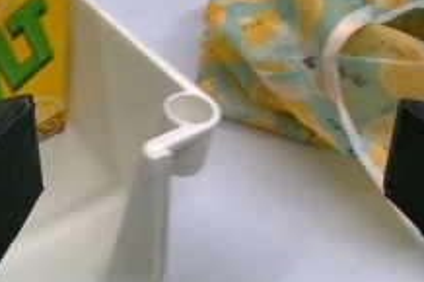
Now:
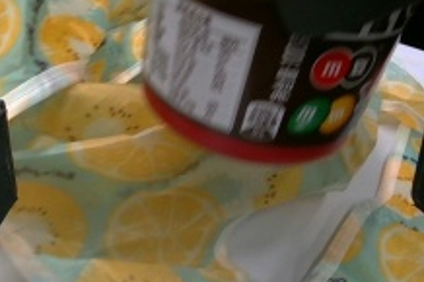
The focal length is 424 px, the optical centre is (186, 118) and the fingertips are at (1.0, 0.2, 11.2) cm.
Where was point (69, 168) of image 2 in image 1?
[368, 76]
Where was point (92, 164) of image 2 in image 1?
[386, 78]
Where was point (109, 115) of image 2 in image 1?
[390, 50]
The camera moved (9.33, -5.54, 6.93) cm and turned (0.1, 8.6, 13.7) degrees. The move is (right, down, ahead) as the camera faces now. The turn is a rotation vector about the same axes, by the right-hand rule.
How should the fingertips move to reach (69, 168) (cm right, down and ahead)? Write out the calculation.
In image 1: (368, 76)
Lens distortion: small
Without the rotation = (368, 76) rotated by (-0.1, -8.6, -13.7) degrees = (283, 46)
Shift in x = 283 - 69 = 214 px
Pixels from centre = 283 - 186 = 97 px
Depth = (focal length × move right - pixels from centre × move ahead) / shift = (424 × 9.33 - 97 × 6.93) / 214 = (3955.92 - 672.21) / 214 = 3283.71 / 214 = 15.3 cm
Right of the camera = (x - centre x) × depth / focal length = (69 - 186) × 15.3 / 424 = -4.2 cm
Down from the camera = (y - centre y) × depth / focal length = (168 - 118) × 15.3 / 424 = 1.8 cm
Offset = (right, down, depth) - fingertips = (-4.2, 1.8, 15.3) - (1.0, 0.2, 11.2) = (-5.2, 1.6, 4.1) cm
Between the fingers? no
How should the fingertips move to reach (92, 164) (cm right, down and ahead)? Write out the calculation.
In image 1: (386, 78)
Lens distortion: small
Without the rotation = (386, 78) rotated by (-0.1, -8.6, -13.7) degrees = (299, 44)
Shift in x = 299 - 92 = 207 px
Pixels from centre = 299 - 186 = 113 px
Depth = (focal length × move right - pixels from centre × move ahead) / shift = (424 × 9.33 - 113 × 6.93) / 207 = (3955.92 - 783.09) / 207 = 3172.83 / 207 = 15.3 cm
Right of the camera = (x - centre x) × depth / focal length = (92 - 186) × 15.3 / 424 = -3.4 cm
Down from the camera = (y - centre y) × depth / focal length = (164 - 118) × 15.3 / 424 = 1.7 cm
Offset = (right, down, depth) - fingertips = (-3.4, 1.7, 15.3) - (1.0, 0.2, 11.2) = (-4.4, 1.5, 4.1) cm
Between the fingers? no
